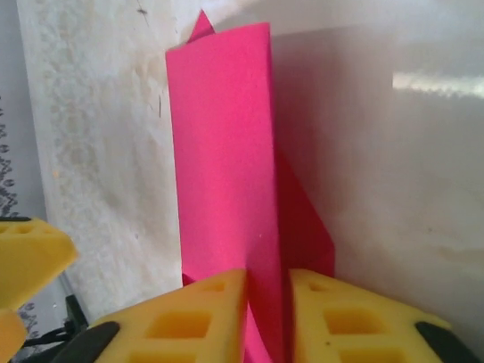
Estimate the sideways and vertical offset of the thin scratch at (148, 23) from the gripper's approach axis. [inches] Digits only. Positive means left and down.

(2.1, -2.2)

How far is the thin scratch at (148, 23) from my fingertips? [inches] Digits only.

4.9

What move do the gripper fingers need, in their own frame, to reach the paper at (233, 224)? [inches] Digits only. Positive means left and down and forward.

(0.4, -0.4, 0.6)

